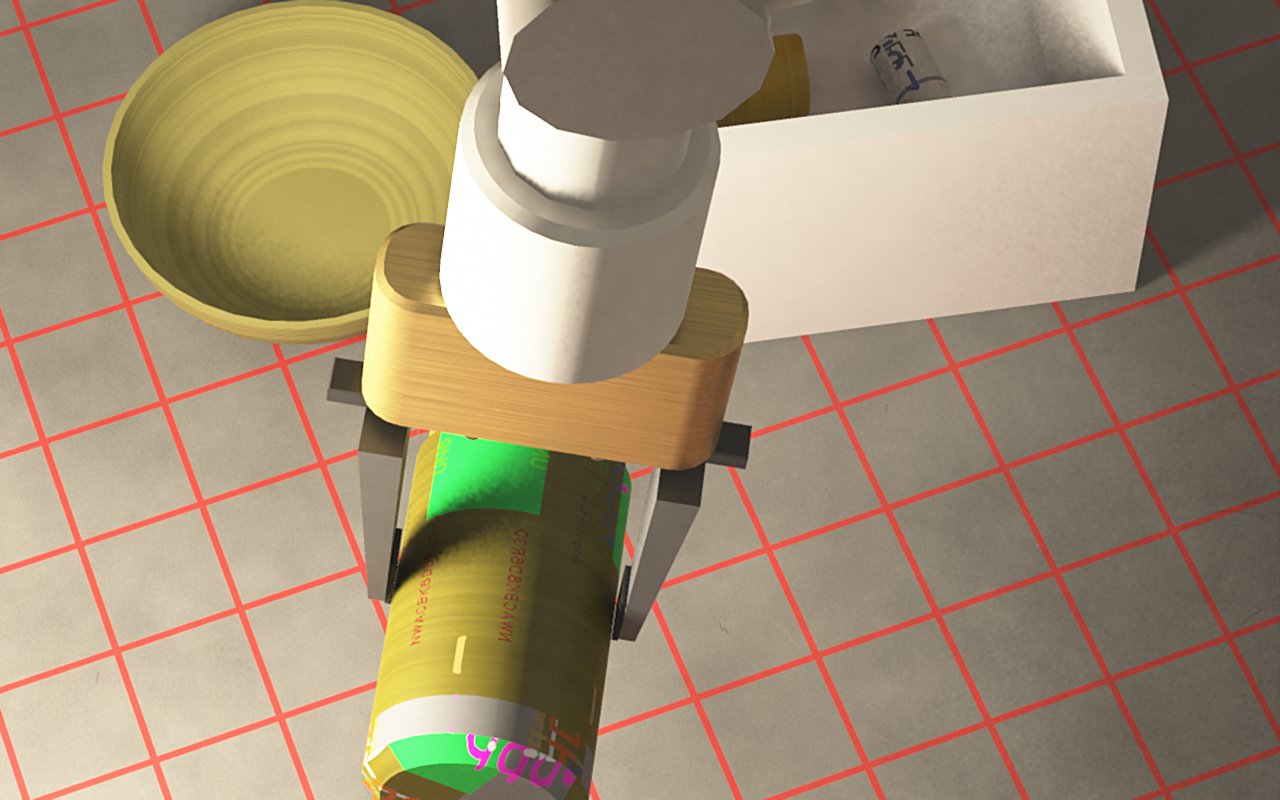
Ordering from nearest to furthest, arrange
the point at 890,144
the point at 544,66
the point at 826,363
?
the point at 544,66, the point at 890,144, the point at 826,363

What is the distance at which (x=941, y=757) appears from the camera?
128.9 cm

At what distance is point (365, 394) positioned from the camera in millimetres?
1003

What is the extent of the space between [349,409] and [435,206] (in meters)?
0.086

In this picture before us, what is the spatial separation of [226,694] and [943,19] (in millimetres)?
383

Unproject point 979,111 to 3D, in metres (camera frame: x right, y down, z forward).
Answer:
(0.115, -0.097, 1.280)

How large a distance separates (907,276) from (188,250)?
0.263 metres

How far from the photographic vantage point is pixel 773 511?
1.340m

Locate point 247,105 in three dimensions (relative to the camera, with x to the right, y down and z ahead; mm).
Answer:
(-146, -110, 1411)

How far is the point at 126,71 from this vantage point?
144.2cm

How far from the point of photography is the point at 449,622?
1.065 meters

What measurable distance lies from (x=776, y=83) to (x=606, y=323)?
0.486 meters

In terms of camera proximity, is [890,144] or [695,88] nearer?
[695,88]

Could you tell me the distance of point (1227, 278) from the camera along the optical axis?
138.7cm

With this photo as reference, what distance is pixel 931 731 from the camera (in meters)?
1.294

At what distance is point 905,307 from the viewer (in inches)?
53.97

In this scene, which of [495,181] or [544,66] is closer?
[544,66]

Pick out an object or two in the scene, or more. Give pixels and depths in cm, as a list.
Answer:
- jar (498, 625): 106.2 cm
